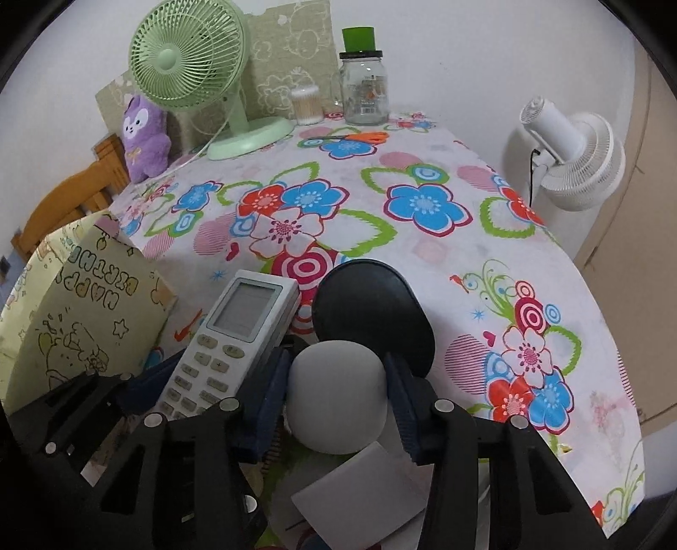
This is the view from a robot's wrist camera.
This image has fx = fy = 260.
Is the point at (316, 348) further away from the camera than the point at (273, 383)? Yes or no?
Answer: Yes
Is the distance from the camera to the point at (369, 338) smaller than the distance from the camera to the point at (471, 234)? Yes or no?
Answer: Yes
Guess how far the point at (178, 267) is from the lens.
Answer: 21.3 cm
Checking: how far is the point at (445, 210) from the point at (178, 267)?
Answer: 25.3 cm
